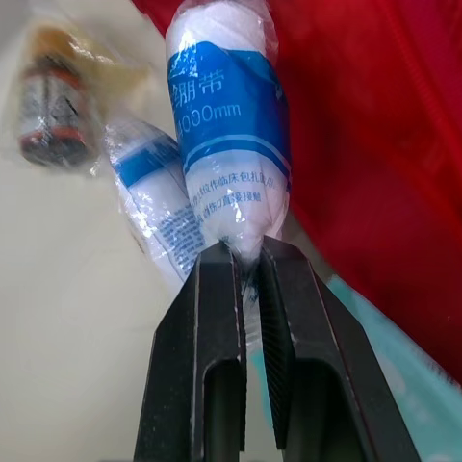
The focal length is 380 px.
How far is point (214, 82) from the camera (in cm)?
10.6
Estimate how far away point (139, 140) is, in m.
0.140
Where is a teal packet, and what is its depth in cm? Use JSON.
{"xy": [393, 356], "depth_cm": 10.6}
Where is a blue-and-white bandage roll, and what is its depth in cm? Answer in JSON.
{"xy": [230, 125], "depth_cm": 10.1}
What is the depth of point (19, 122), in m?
0.168
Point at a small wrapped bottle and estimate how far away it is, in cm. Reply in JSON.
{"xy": [51, 95], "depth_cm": 16.3}
